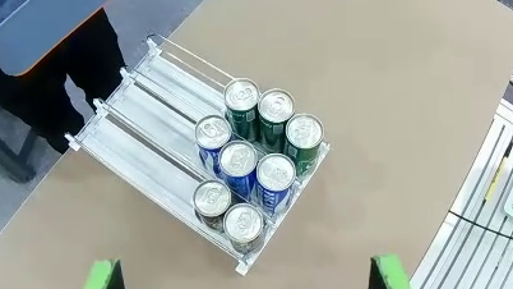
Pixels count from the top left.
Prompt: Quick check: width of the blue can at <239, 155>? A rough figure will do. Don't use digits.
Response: Four centimetres

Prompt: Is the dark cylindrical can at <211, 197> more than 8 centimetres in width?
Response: Nope

